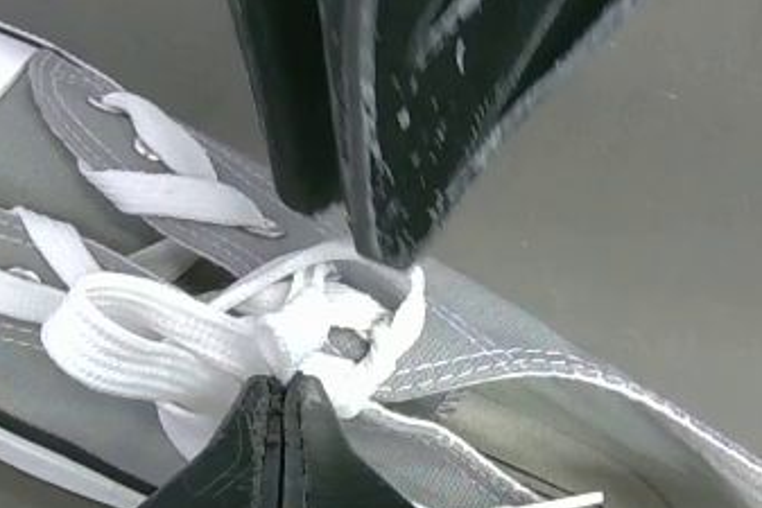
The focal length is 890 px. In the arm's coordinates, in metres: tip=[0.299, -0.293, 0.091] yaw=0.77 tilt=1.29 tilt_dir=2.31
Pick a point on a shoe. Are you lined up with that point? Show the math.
Shoe: pixel (37, 272)
Where the gripper would land if lowered straight down: (257, 487)
Gap right in the picture ~ -0.050 m
Gap up in the picture ~ 0.035 m
Picture right, in the arm's axes = (cos(yaw), sin(yaw)) = (cos(0.77), sin(0.77)) = (0.718, 0.696)
Picture up, in the arm's axes = (-sin(yaw), cos(yaw)) = (-0.696, 0.718)
Move = gap right * picture right + gap up * picture up = -0.050 * (0.718, 0.696) + 0.035 * (-0.696, 0.718) = (-0.060, -0.010) m
Target = tip + move = (0.299, -0.293) + (-0.060, -0.010) = (0.239, -0.303) m
Length of the move = sqrt((-0.060)**2 + (-0.010)**2) = 0.061 m
Lined up (within 0.02 m)? 0.061 >= 0.02, so no
